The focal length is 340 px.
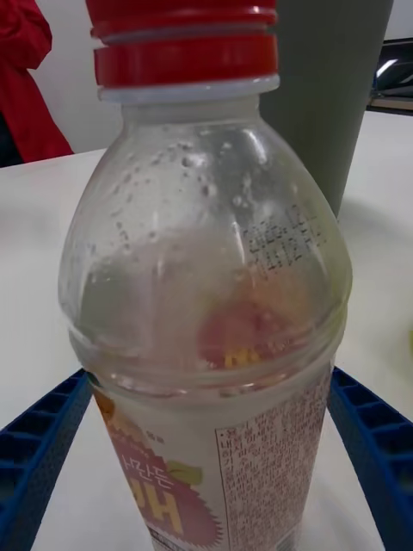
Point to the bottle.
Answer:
[207,327]

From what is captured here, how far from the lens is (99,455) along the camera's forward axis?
0.630ft

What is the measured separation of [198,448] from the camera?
2.88 inches

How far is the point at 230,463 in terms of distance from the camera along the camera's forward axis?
0.076 meters

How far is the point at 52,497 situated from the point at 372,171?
2.039ft

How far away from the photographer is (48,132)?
113.7cm

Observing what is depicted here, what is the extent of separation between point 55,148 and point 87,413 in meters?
1.185

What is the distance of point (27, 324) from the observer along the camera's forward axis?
0.294 m

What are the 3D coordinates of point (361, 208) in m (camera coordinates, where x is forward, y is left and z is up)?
(0.458, -0.216, 0.094)

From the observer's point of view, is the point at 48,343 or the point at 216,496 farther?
the point at 48,343

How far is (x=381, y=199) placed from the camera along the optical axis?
0.478 metres

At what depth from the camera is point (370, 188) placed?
1.686 feet

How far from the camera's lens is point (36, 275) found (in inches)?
14.35

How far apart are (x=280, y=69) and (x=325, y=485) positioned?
29.5 centimetres

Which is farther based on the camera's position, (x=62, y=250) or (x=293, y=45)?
(x=62, y=250)

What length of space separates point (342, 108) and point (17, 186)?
0.590 metres

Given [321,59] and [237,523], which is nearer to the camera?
[237,523]

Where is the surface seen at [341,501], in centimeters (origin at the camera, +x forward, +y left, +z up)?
(16.6, -6.9, -11.1)
